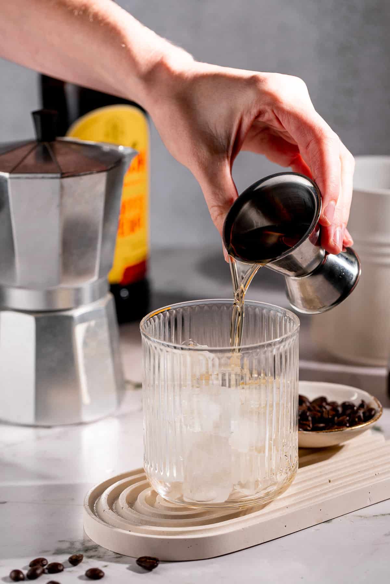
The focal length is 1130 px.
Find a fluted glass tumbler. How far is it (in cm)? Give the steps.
Pixel: (220, 403)
Opposite edges: (218, 301), (220, 506)
Apparent size = sqrt((220 - 218)^2 + (506 - 301)^2) = 205 px
Real size ≈ 10.1 cm
Depth = focal length * real size / apparent size = 1130 * 10.1 / 205 = 55.7 cm
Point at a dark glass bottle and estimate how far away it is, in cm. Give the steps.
Pixel: (134, 203)
Opposite edges: (90, 89), (147, 312)
Apparent size = sqrt((147 - 90)^2 + (312 - 89)^2) = 230 px
Real size ≈ 17.4 cm
Depth = focal length * real size / apparent size = 1130 * 17.4 / 230 = 85.5 cm
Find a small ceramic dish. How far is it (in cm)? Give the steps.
Pixel: (339, 397)
Opposite edges: (298, 443), (366, 391)
Apparent size = sqrt((366 - 298)^2 + (443 - 391)^2) = 86 px
Real size ≈ 5.0 cm
Depth = focal length * real size / apparent size = 1130 * 5.0 / 86 = 65.7 cm
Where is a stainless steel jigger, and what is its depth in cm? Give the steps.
Pixel: (289, 253)
Opposite edges: (248, 188), (340, 302)
Apparent size = sqrt((340 - 248)^2 + (302 - 188)^2) = 146 px
Real size ≈ 7.7 cm
Depth = focal length * real size / apparent size = 1130 * 7.7 / 146 = 59.6 cm
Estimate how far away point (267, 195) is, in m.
0.579
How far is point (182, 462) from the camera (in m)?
0.557
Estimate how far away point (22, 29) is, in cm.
70.2
